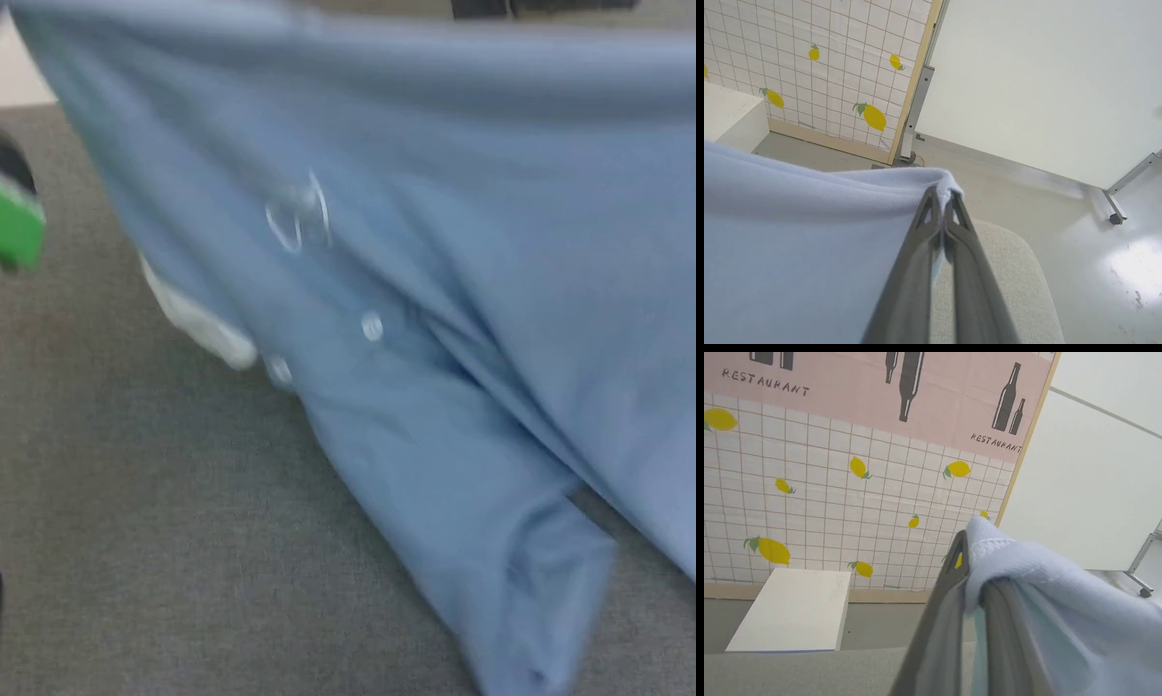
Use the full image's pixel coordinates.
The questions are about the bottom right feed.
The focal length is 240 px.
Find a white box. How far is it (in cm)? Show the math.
Pixel: (794, 611)
Edge pixels: (749, 609), (846, 614)
Span in the image = √((846 - 749)² + (614 - 609)²) = 97 px
True span ≈ 23.7 cm
Distance = focal length · true span / span in the image = 240 · 23.7 / 97 = 58.6 cm
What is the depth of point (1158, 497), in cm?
136.1
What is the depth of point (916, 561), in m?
0.861
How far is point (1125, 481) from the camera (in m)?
1.229
